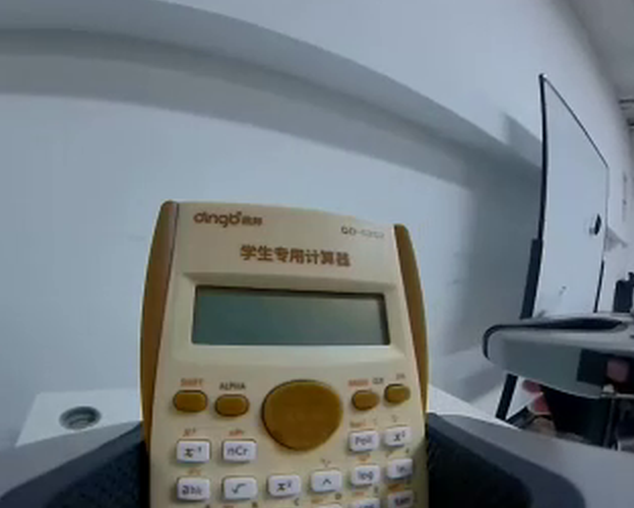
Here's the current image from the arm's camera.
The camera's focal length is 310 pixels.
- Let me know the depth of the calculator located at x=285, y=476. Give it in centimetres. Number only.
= 7.5
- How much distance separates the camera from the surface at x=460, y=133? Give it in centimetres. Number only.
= 99.9
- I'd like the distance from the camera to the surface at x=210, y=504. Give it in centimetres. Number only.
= 6.7
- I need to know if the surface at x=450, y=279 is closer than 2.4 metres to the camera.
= yep
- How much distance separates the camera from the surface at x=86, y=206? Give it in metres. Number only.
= 0.519
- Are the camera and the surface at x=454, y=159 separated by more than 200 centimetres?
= nope
